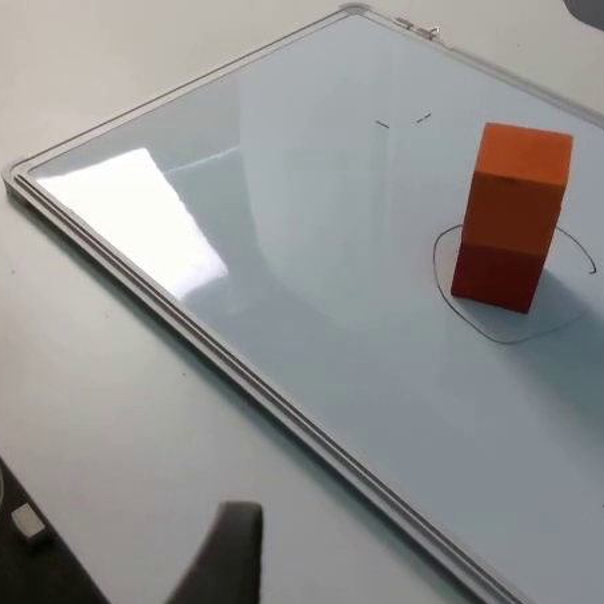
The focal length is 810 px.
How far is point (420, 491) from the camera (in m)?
0.43
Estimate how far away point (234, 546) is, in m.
0.10
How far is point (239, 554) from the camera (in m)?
0.10
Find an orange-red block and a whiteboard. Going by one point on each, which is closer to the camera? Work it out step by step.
Orange-red block: pixel (520, 176), depth ≈ 44.0 cm
Whiteboard: pixel (275, 203), depth ≈ 59.4 cm
Comparison: 44.0 < 59.4
Closer to the camera: orange-red block
